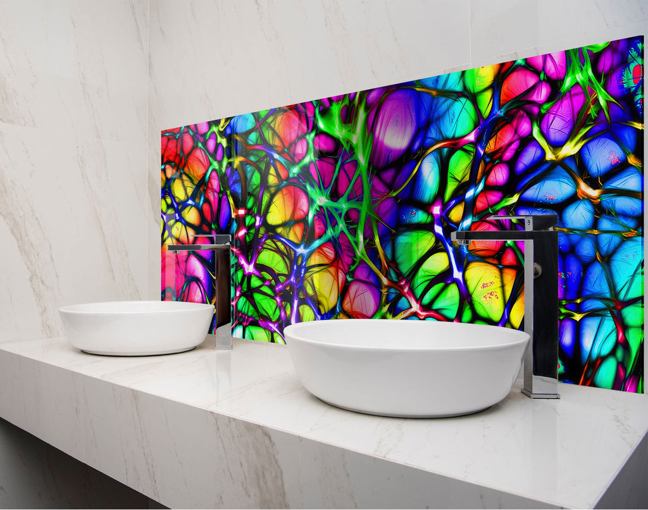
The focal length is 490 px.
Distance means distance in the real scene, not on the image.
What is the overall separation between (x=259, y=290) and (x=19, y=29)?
47.3 inches

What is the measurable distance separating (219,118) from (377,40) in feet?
2.15

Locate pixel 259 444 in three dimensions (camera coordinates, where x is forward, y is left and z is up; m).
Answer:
(0.86, 0.11, -0.33)

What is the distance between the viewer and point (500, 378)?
0.86m

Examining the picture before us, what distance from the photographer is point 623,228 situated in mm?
1049

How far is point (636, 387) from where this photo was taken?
1036 millimetres

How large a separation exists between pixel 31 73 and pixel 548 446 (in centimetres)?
189

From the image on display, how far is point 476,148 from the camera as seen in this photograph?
1224mm

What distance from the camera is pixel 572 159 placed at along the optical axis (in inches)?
43.4

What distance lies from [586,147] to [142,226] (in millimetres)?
1618

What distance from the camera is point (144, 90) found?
6.68 feet

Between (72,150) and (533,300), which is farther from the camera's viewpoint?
(72,150)

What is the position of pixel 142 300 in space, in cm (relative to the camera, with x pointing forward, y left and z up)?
(201, 74, -18)

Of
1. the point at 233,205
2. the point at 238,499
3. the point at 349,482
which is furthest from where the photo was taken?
the point at 233,205

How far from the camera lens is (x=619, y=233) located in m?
1.05

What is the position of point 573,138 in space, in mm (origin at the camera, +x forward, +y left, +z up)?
(1103, -555, 260)

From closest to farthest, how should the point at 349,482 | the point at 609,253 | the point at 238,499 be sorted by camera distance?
the point at 349,482 < the point at 238,499 < the point at 609,253

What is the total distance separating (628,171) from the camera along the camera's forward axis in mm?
1043

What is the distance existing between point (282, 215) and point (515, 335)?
0.83 metres

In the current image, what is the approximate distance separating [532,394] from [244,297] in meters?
0.98

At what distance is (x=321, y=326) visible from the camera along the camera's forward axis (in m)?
1.20

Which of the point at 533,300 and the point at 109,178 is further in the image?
the point at 109,178

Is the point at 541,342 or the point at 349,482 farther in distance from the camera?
the point at 541,342
